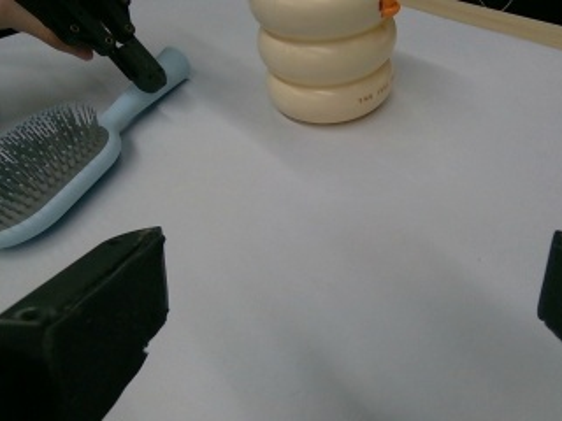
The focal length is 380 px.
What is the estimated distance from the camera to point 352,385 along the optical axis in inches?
6.44

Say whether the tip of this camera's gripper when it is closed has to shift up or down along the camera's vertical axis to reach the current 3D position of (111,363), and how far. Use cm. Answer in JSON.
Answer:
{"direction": "down", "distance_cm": 2.2}

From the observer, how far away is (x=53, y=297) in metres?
0.066

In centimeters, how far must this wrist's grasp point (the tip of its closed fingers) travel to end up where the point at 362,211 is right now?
12.2

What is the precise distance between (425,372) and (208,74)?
0.327 meters

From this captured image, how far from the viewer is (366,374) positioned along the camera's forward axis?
6.50 inches

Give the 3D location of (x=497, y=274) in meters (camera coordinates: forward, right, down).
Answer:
(0.185, 0.110, 0.033)

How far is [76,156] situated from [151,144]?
0.056 metres

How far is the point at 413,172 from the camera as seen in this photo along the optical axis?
24.4 centimetres

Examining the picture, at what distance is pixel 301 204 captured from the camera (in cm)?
24.2

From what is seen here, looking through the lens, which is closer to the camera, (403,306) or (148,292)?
(148,292)

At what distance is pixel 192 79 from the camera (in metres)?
0.377

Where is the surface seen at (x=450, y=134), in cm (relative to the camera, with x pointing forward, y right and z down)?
(26.4, 12.2, -5.5)

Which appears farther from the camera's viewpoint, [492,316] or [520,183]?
[520,183]

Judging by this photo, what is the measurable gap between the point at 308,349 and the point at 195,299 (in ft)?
0.223

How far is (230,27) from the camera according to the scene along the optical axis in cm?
44.9

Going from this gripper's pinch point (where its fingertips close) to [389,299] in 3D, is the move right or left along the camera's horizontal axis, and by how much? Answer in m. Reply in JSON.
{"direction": "right", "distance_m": 0.036}

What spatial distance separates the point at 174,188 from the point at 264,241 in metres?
0.085

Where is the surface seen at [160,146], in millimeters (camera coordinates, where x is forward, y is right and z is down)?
(308, -93, -50)

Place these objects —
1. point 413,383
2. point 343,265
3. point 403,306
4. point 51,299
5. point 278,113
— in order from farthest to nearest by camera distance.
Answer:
point 278,113, point 343,265, point 403,306, point 413,383, point 51,299

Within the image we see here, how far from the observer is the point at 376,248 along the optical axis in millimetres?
209

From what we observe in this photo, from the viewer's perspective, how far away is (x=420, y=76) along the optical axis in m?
0.319

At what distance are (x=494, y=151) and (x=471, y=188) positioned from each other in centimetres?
4.1

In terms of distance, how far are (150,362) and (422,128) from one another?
0.753ft

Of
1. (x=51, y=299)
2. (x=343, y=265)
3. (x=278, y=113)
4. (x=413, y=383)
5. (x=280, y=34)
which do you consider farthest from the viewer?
(x=278, y=113)

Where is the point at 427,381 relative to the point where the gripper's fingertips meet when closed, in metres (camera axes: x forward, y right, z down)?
(0.047, 0.044, 0.067)

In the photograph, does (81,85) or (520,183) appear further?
(81,85)
